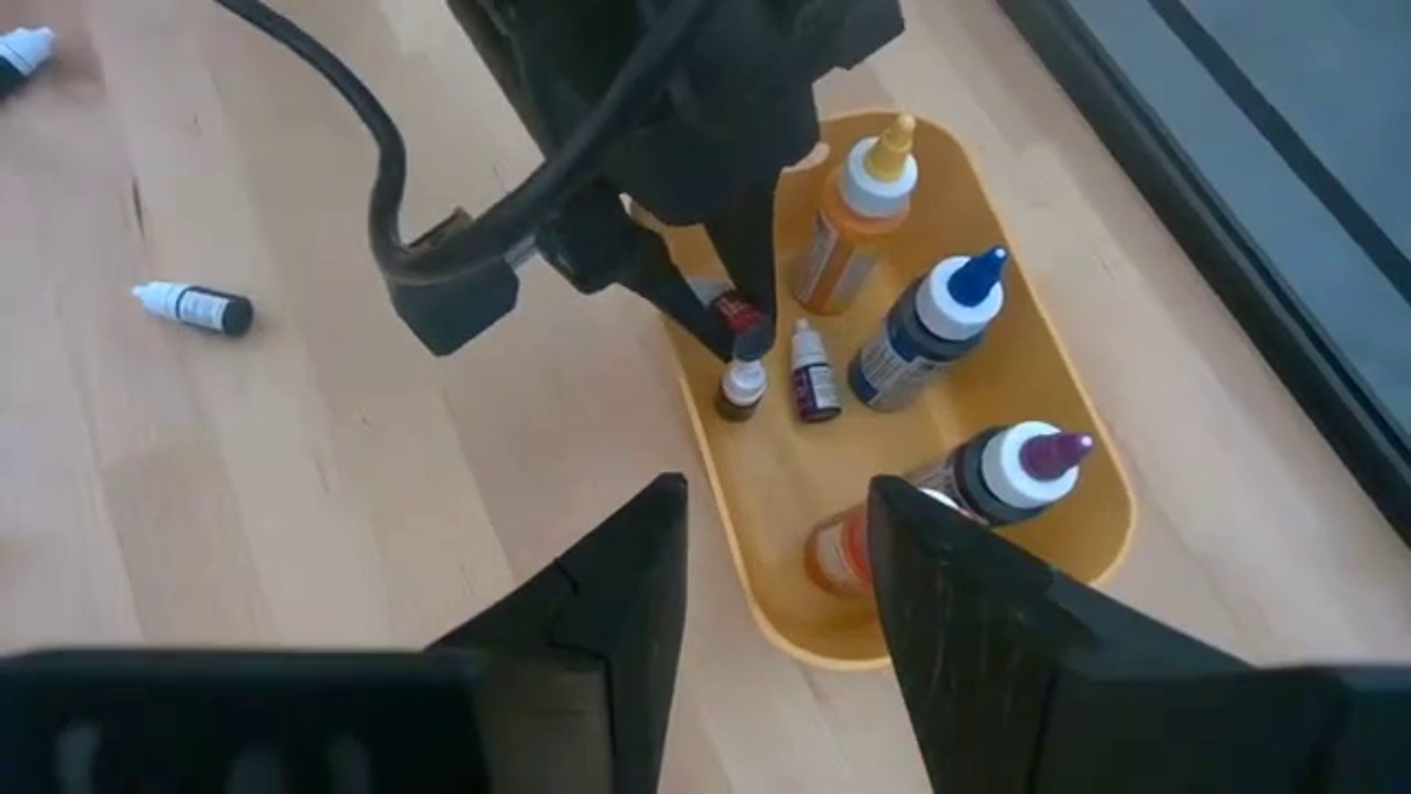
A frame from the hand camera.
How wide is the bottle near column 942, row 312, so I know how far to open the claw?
1.2 inches.
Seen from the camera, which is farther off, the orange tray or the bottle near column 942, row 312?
The orange tray.
